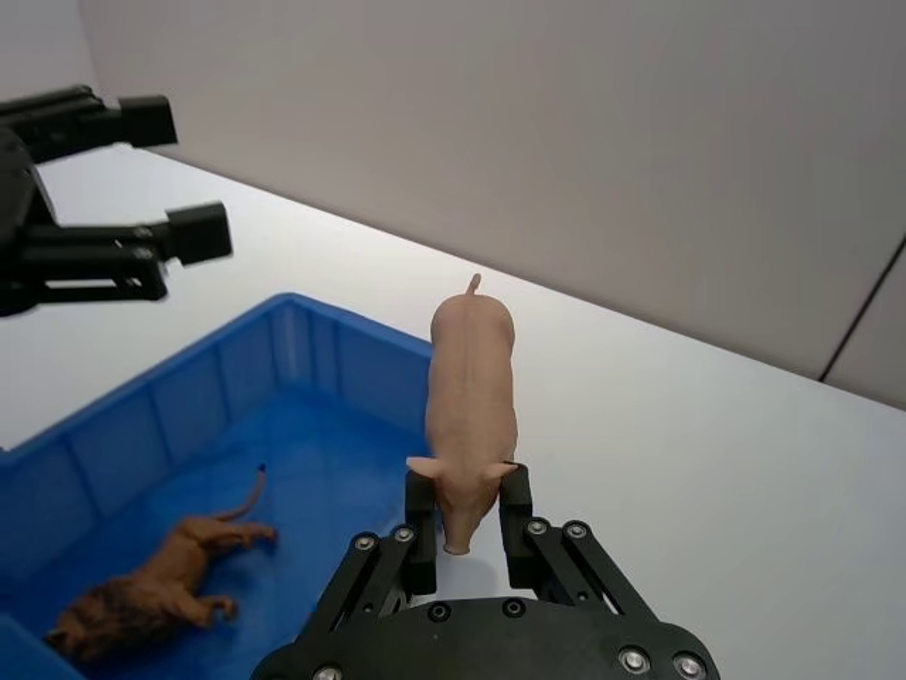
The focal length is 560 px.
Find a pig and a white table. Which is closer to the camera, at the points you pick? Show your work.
Pig: pixel (470, 384), depth ~ 17.5 cm
White table: pixel (680, 427), depth ~ 42.6 cm
Compare the depths: 17.5 < 42.6
Closer to the camera: pig
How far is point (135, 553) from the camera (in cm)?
29.6
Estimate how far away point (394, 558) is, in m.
0.14
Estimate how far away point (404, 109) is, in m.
0.59
